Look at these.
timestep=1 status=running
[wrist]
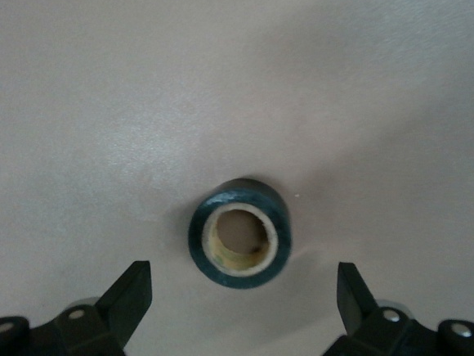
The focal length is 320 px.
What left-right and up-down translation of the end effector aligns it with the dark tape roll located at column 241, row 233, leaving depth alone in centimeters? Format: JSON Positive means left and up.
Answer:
{"left_cm": 0.2, "up_cm": 2.4}
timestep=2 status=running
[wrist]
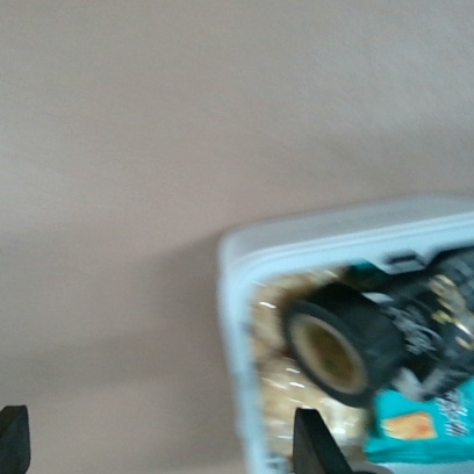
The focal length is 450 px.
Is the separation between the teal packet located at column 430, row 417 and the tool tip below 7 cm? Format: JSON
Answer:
{"estimate": false}
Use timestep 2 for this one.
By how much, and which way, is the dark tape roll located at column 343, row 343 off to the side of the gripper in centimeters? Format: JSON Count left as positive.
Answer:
{"left_cm": -7.8}
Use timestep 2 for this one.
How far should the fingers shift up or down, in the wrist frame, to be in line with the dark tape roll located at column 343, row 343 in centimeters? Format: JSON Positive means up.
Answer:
{"up_cm": 2.5}
